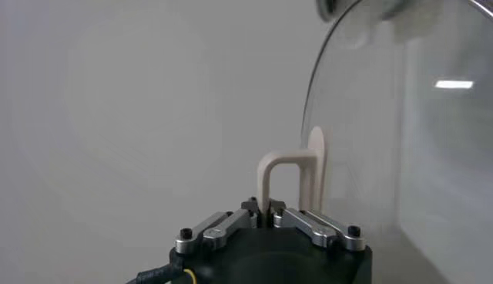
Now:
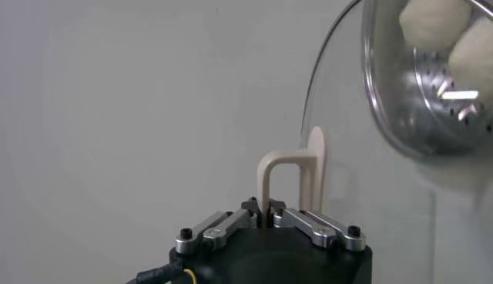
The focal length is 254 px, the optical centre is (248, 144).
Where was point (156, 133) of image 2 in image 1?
[143, 66]
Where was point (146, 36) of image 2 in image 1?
out of view
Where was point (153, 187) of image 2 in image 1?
[143, 116]
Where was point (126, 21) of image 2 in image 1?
out of view
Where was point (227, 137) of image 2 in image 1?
[206, 66]
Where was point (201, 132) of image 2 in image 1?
[182, 62]
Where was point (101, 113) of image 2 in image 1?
[93, 50]
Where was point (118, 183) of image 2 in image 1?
[112, 115]
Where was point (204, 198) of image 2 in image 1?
[188, 124]
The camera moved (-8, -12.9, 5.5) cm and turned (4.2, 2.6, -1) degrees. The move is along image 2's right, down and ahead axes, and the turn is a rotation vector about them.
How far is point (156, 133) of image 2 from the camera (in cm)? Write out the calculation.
Same point in image 1: (143, 66)
Lens distortion: small
With the camera's turn undone = (143, 66) rotated by (-4.2, -2.6, 1) degrees = (133, 83)
Shift in y = 83 - 133 = -50 px
Pixels from centre = 83 - 144 = -61 px
Depth = (focal length × move down - pixels from centre × move ahead) / shift = (254 × (-12.9) - (-61) × 5.5) / (-50) = (-3276.6 - (-335.5)) / (-50) = -2941.1 / (-50) = 58.8 cm
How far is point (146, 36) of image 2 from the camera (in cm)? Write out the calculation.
Same point in image 1: out of view, so can't triangulate
Depth ≈ 56.0 cm
